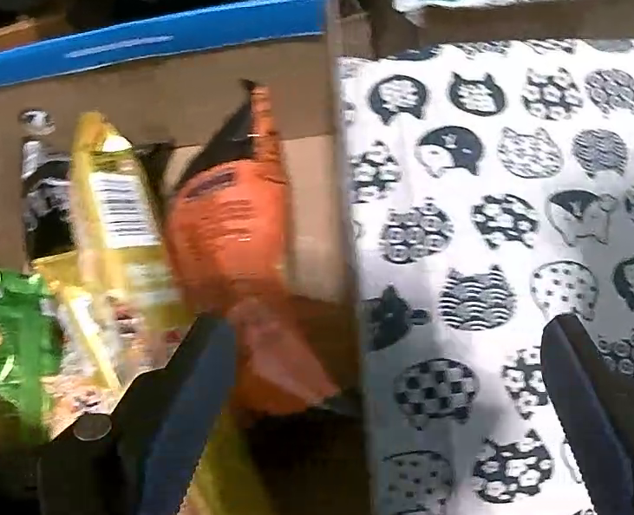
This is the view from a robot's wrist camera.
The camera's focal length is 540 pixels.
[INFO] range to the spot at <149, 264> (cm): 19
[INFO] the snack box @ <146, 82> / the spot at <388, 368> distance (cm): 20
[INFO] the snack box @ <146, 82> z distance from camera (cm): 27
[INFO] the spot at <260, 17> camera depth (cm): 23
